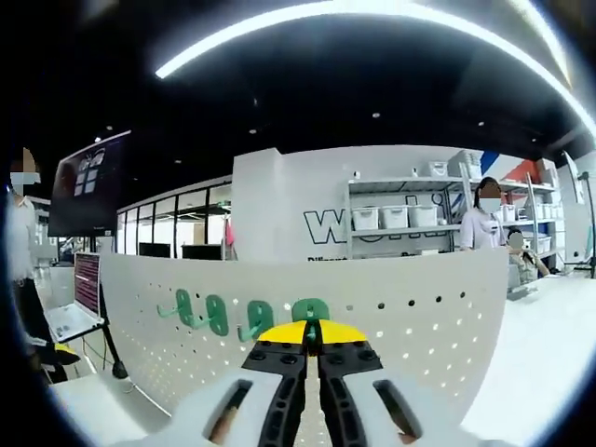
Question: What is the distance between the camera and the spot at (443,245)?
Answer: 7.2 ft

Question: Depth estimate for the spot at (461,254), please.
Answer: 0.4 ft

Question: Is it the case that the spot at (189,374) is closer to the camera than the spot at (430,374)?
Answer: no

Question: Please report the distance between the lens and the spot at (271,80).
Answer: 5.4 ft

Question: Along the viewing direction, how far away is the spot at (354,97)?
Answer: 6.1 ft

